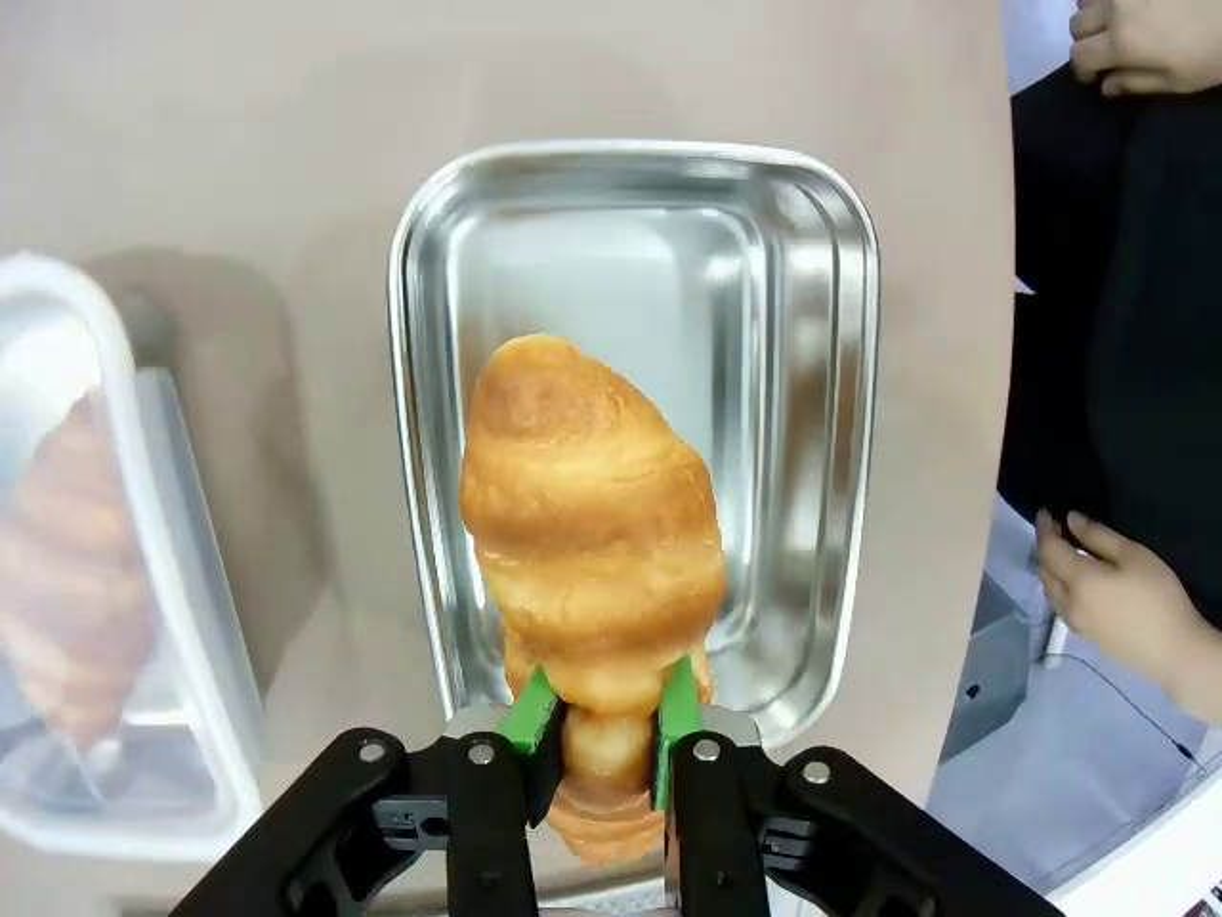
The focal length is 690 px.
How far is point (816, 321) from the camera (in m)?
0.197
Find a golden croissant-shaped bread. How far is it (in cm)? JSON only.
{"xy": [587, 505], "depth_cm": 11.2}
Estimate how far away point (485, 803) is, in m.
0.087
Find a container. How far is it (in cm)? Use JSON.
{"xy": [128, 698], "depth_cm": 19.5}
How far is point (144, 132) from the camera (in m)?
0.164
